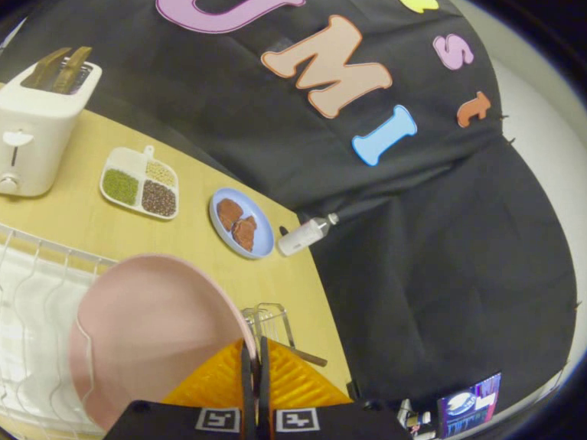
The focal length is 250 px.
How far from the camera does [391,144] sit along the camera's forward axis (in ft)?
3.214

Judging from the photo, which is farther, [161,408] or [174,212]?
[174,212]

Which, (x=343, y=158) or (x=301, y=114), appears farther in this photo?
(x=343, y=158)

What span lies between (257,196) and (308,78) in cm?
48.8

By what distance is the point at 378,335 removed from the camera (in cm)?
103.9

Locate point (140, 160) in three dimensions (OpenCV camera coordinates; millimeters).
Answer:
(-324, -159, 458)

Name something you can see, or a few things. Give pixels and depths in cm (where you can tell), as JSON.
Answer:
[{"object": "thin brown handle", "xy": [310, 357]}, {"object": "cream toaster", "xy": [28, 130]}, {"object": "wooden table", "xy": [101, 226], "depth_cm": 31.7}, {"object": "small wire basket", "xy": [270, 318]}, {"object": "pink plate", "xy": [148, 334], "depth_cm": 16.9}]

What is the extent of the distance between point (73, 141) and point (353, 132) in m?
0.877

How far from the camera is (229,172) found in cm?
88.3

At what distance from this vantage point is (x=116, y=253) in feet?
1.039

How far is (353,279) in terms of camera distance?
1215mm

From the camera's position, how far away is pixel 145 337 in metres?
0.167

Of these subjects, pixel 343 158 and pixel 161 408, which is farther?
pixel 343 158

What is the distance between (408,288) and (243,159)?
0.971m

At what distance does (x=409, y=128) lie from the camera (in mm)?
923

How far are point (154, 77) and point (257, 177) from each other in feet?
1.848

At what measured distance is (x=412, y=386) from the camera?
0.850 metres

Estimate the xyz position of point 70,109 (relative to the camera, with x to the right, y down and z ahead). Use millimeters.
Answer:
(-249, -164, 174)
